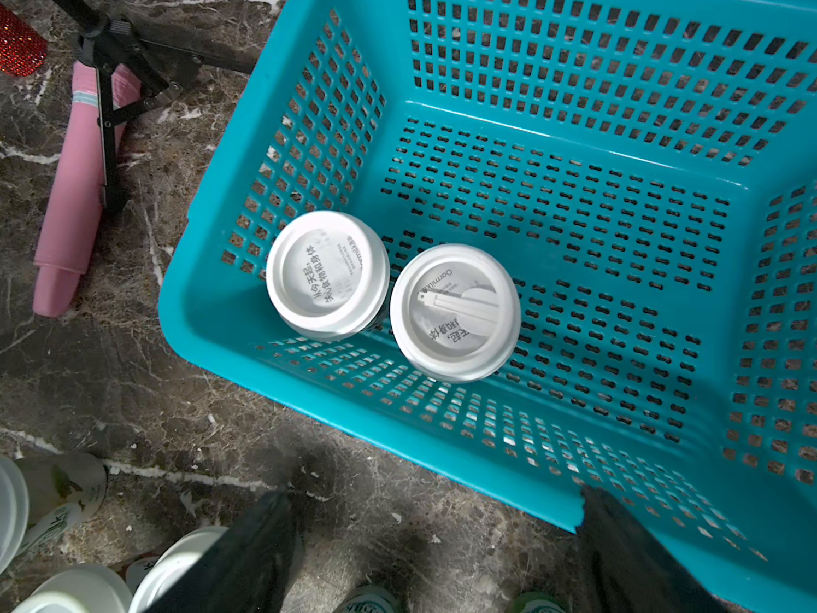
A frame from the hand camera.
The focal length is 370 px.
Prompt: Horizontal direction for moving the black tripod stand @ (113, 44) to the yogurt cup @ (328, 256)? (left/right)
Response: right

Prompt: what move in the camera's directions, left/right, up/down and forward/back, gets the pink slim bottle @ (73, 208) to where the yogurt cup @ (328, 256) is?
Response: 234 mm right, 45 mm down, 82 mm back

Prompt: What is the camera-frame offset (left/right, up/down, forward/back) of the basket @ (667, 130) relative to the black tripod stand @ (113, 44)?
Response: 403 mm right, 70 mm down, 22 mm back

Prompt: Is the yogurt cup less than 44 mm wide?
Response: no

